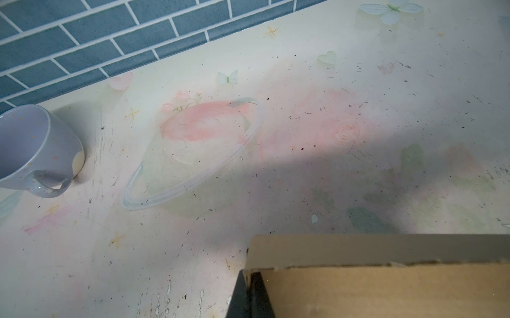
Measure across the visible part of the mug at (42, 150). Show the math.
Physical size ≈ 13.0 cm
Edges: (42, 107), (42, 197)
Size in the image = 197 - 107 = 90 px
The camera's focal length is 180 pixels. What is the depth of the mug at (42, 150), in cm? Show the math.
Depth = focal length * physical size / size in the image = 180 * 13.0 / 90 = 26.0 cm
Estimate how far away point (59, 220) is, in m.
0.289
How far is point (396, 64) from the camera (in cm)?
32.5
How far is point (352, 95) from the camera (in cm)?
31.2
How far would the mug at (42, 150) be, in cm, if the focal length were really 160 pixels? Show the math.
Depth = focal length * physical size / size in the image = 160 * 13.0 / 90 = 23.1 cm
